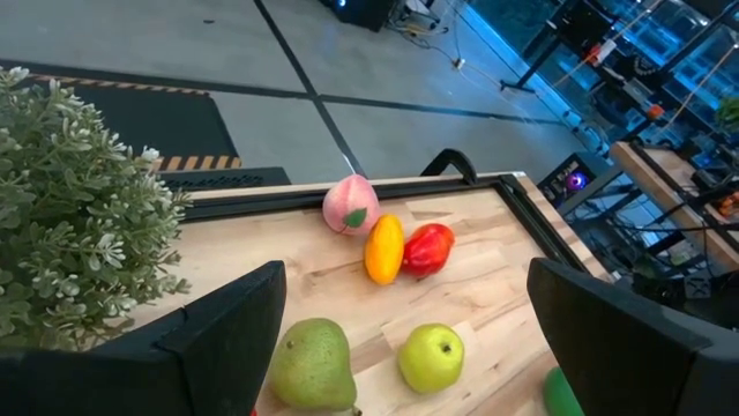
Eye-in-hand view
Prompt: need distance the green pear seen at (312, 380) to the pale pink peach seen at (350, 197)
(in millimeters) Roughly is fine. Don't use digits.
Response: two hundred thirty-nine millimetres

Prompt: From where this photo was taken, how far away is the green pear seen at (312, 380)? (in millimeters) Roughly is fine. Don't use digits.
Response: three hundred twenty-six millimetres

Prompt: What does the pale pink peach seen at (350, 197) measure across? (in millimeters) Roughly is fine. Don't use digits.
Response: seventy-five millimetres

